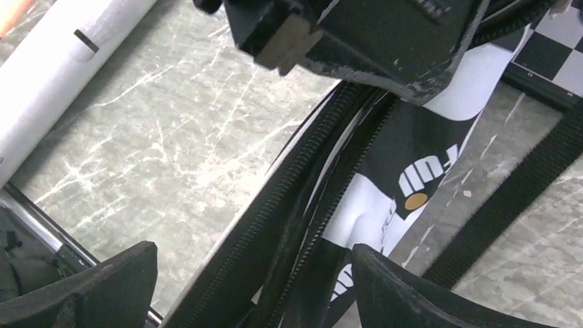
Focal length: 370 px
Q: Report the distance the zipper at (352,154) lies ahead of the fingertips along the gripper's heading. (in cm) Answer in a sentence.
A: The forward offset of the zipper at (352,154) from the gripper's fingertips along the tool axis is 2.2 cm.
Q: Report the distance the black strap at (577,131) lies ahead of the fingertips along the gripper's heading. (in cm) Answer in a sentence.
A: The forward offset of the black strap at (577,131) from the gripper's fingertips along the tool axis is 17.8 cm.
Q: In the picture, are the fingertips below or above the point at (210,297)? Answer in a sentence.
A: The fingertips appear above the point at (210,297) in the picture.
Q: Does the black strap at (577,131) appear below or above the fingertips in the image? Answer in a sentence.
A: The black strap at (577,131) appears above the fingertips in the image.
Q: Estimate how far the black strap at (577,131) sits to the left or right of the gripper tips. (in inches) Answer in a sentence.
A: For the fingers to line up with the black strap at (577,131), the hand should shift 11.0 in to the right.
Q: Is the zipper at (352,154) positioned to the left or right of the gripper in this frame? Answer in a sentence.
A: To reach the zipper at (352,154), the hand has to go right.
